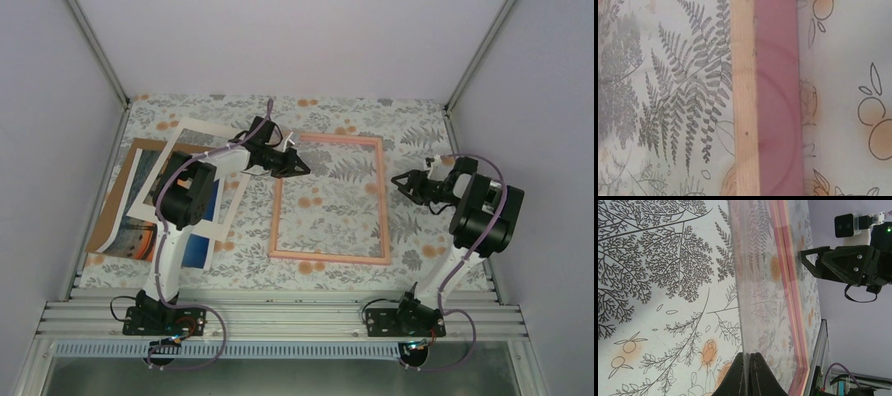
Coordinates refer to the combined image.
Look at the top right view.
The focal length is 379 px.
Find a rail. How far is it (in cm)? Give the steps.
Pixel: (764, 56)
Edge pixels: (735, 136), (801, 132)
Size in pixels = sqrt((801 - 735)^2 + (136 - 132)^2) = 66 px
Actual size: about 2.4 cm
Depth = focal length * actual size / size in pixels = 379 * 2.4 / 66 = 13.8 cm
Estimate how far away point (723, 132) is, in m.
0.184
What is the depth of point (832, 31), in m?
0.127
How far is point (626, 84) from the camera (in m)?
0.299
